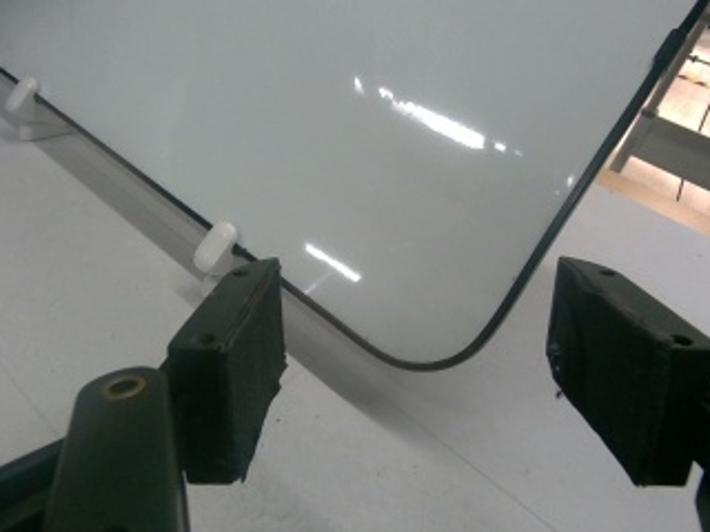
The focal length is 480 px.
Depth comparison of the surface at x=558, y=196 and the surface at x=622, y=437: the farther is the surface at x=558, y=196.
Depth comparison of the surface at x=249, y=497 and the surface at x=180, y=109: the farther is the surface at x=180, y=109.
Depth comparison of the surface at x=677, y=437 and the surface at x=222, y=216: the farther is the surface at x=222, y=216.
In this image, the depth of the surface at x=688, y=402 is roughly 7 cm.
